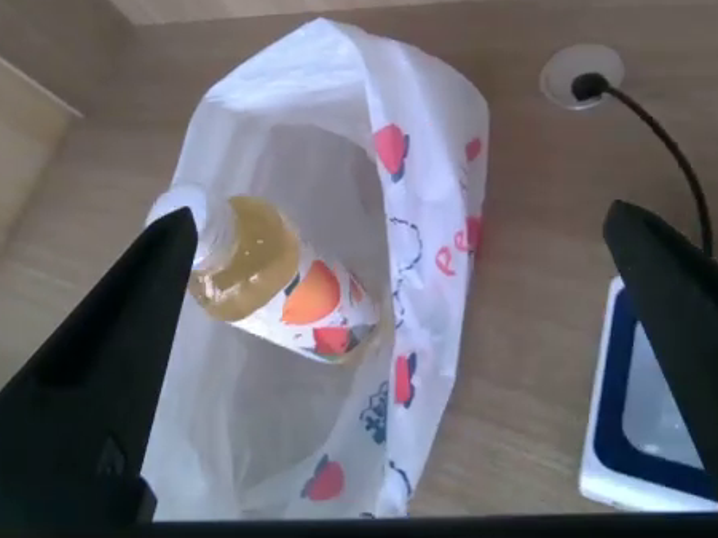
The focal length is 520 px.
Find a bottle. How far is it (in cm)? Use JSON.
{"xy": [254, 275], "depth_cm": 25.6}
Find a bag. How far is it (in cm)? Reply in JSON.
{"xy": [406, 171], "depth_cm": 28.8}
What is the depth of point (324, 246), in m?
0.416
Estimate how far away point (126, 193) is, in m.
0.557
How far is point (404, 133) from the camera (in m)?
0.285
